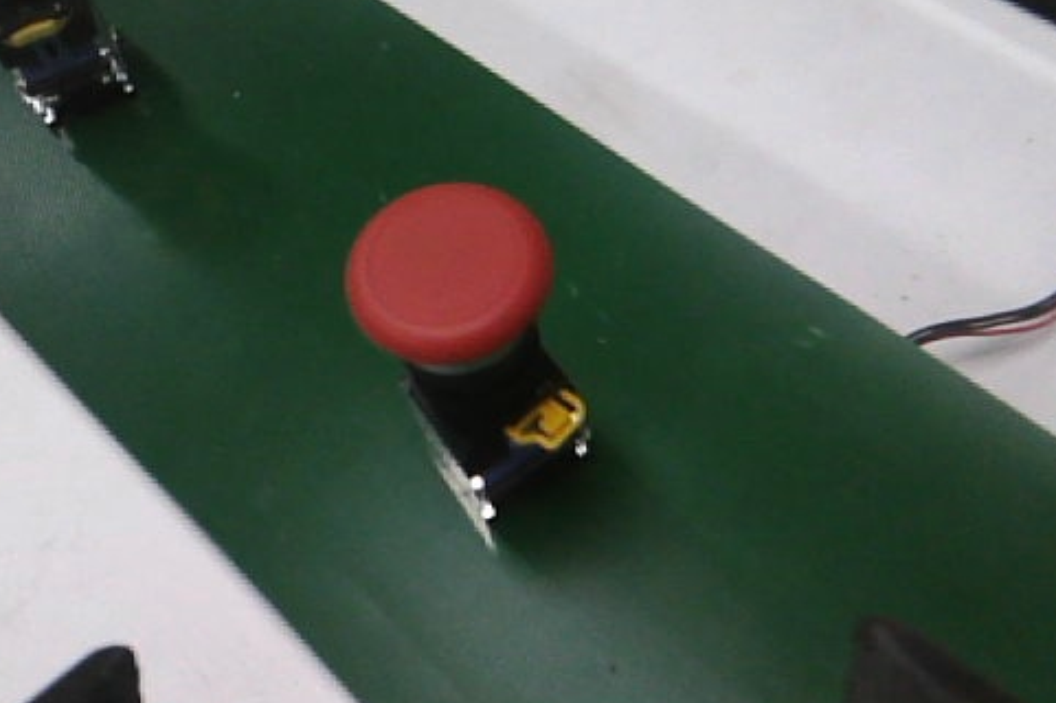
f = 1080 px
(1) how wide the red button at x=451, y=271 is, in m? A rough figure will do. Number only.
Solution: 0.04
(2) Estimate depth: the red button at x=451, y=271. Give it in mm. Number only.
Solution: 188
